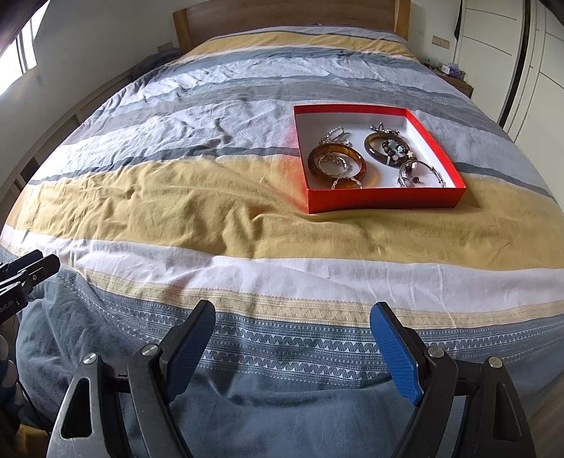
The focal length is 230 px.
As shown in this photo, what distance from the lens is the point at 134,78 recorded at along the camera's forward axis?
137.8cm

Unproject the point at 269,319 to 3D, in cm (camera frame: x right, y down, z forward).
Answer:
(-1.1, 7.2, 17.5)

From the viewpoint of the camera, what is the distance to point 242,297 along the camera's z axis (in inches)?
7.43

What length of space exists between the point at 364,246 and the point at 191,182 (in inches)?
9.36

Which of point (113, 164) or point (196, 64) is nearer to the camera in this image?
point (113, 164)

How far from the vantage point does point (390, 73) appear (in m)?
0.634

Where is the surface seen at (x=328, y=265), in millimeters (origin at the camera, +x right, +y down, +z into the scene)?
(43, 33, 209)

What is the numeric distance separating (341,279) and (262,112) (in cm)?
36.5

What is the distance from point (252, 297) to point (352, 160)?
0.225m

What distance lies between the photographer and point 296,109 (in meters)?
0.345

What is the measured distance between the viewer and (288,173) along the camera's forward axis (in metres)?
0.295

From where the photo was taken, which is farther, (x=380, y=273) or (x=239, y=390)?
(x=380, y=273)

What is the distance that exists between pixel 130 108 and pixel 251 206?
2.560 ft

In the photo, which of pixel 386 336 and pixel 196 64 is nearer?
pixel 386 336

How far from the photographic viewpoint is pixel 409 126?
333 mm

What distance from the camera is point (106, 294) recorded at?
19.9 cm

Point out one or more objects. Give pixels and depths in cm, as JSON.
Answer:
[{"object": "red box", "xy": [381, 200], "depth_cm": 23.1}, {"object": "bed", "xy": [198, 197], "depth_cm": 27.2}]

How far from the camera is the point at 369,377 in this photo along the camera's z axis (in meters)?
0.139
